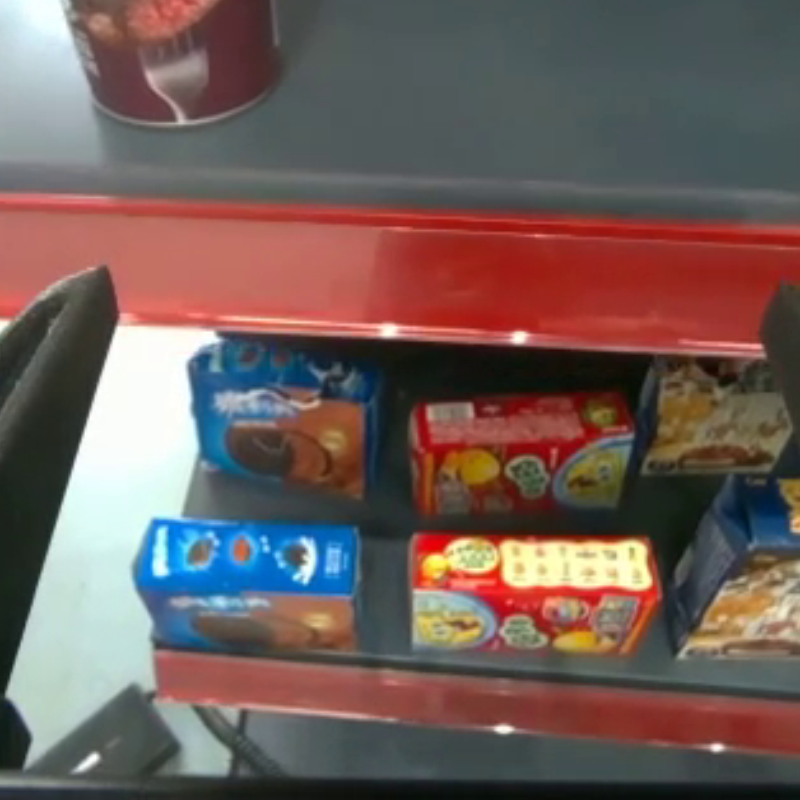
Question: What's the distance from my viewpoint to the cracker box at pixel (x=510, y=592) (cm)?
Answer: It's about 49.6 centimeters away.

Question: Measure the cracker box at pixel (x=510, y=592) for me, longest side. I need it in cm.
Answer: Best guess, 14.6 centimeters.

